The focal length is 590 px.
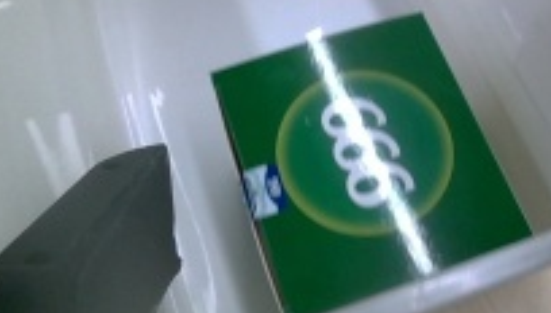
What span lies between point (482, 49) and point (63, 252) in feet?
0.702

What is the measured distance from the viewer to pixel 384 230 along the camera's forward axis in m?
0.166

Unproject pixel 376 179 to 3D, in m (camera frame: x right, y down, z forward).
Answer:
(0.030, 0.007, 0.172)

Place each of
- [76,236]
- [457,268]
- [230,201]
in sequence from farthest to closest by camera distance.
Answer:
[230,201] > [457,268] > [76,236]

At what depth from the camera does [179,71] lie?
0.913 ft

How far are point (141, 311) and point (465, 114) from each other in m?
0.123

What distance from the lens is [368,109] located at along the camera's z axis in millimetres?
181

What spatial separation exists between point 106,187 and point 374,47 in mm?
124

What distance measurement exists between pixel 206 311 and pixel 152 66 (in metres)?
0.117

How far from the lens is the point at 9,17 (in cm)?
20.0

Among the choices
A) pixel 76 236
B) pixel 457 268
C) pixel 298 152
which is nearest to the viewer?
pixel 76 236

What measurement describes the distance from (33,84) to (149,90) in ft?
0.264

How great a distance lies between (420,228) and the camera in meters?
0.165

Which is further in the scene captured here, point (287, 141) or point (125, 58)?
point (125, 58)

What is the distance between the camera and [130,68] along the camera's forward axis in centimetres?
28.1

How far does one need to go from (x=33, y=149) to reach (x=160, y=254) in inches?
4.09

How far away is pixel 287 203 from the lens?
0.173m

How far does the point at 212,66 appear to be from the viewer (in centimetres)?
27.8

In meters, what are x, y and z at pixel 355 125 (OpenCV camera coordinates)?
(0.025, -0.010, 0.179)

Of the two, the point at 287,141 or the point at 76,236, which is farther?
the point at 287,141

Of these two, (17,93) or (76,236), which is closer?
(76,236)

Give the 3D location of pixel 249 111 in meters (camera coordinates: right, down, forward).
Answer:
(-0.008, -0.014, 0.186)

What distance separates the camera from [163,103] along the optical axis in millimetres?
273
